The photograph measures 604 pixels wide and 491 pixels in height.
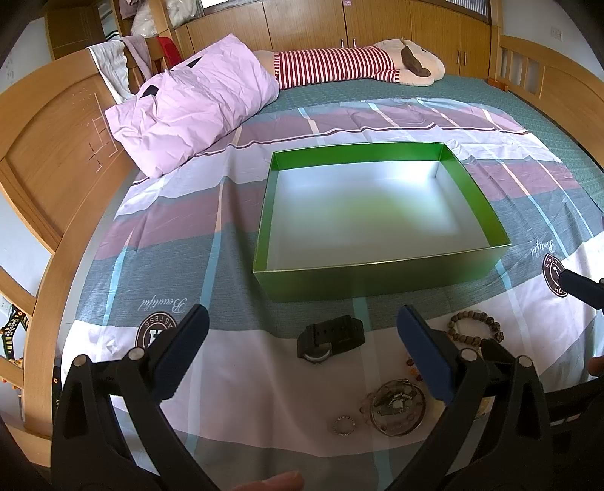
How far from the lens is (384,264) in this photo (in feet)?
0.627

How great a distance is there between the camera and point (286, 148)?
47.2 centimetres

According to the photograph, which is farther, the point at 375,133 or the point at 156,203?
the point at 375,133

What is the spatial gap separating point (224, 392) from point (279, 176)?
0.302 metres

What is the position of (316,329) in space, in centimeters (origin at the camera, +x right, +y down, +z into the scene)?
(1.3, 7.5, 18.5)

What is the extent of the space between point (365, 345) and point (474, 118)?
736 mm

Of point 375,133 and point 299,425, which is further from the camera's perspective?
point 375,133

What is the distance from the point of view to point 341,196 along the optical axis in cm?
34.9

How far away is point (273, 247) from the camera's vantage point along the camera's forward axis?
29.0 cm

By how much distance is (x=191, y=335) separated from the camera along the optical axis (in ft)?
0.284

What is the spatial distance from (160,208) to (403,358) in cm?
47.7

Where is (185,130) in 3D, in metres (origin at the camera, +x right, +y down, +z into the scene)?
(-0.293, -0.277, 0.484)

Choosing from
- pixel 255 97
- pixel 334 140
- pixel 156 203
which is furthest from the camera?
pixel 255 97

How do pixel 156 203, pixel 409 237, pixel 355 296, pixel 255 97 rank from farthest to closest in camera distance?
pixel 255 97, pixel 156 203, pixel 409 237, pixel 355 296

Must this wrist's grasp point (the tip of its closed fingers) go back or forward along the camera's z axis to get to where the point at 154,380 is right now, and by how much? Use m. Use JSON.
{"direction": "back", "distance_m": 0.075}

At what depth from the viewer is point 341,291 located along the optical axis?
9.26 inches

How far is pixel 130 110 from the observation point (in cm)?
42.1

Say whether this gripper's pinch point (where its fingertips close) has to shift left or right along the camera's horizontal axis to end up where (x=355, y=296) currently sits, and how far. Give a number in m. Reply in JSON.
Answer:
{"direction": "right", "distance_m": 0.059}

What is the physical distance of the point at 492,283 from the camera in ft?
0.720

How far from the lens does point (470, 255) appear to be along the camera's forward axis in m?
0.183

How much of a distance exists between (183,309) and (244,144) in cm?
40.9

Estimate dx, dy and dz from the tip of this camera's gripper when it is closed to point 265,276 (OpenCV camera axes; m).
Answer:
(-0.033, -0.002, 0.079)

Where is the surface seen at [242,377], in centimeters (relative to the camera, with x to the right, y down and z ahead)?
(-6.2, 14.3, 20.7)

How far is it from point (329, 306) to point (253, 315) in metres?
0.085

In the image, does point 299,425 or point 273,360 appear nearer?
point 299,425

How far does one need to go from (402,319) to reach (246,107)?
2.211 ft

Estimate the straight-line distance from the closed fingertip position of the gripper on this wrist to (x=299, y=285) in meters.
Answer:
0.092
